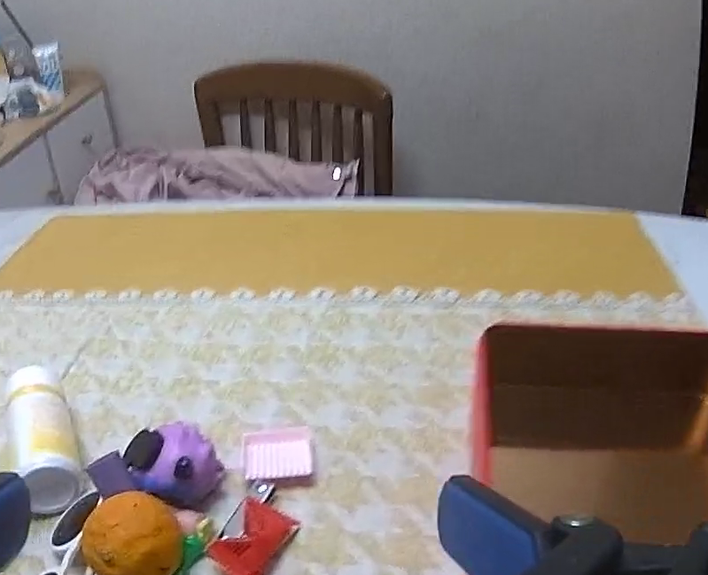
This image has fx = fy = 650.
Which is closer to where the photo was taken from, the spot at (175, 464) or the spot at (586, 385)?

It looks like the spot at (175, 464) is nearer.

ok so the spot at (278, 370) and the spot at (281, 271), which one is further away from the camera in this shot

The spot at (281, 271), by depth.

Q: distance between the spot at (278, 370) and the spot at (586, 385) (inches)?

Around 8.7 inches.

The spot at (315, 250) is how far from the camera (inches)?

Estimated at 24.9 inches.

